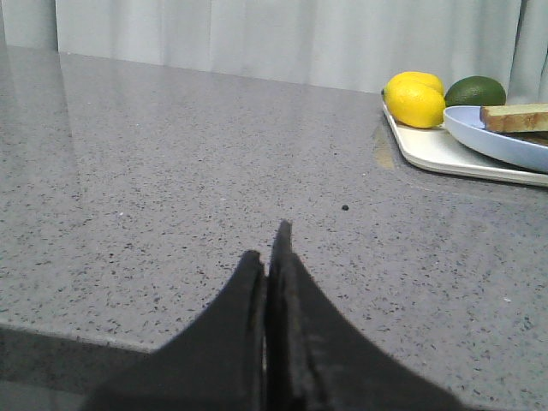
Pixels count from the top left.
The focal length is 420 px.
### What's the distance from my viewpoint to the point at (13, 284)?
It's about 22.2cm away.

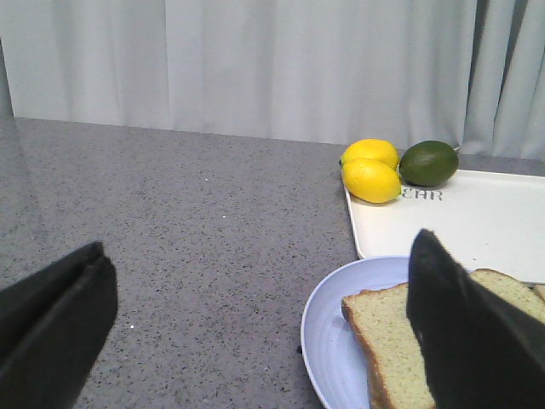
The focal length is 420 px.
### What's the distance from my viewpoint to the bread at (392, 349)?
It's about 32.5cm away.

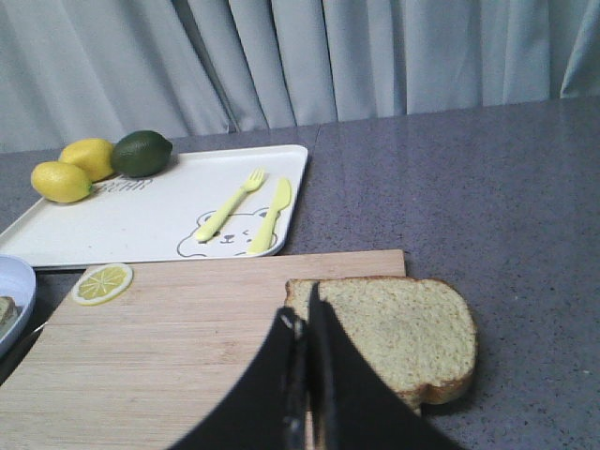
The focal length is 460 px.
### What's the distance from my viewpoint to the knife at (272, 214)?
It's about 54.6cm away.

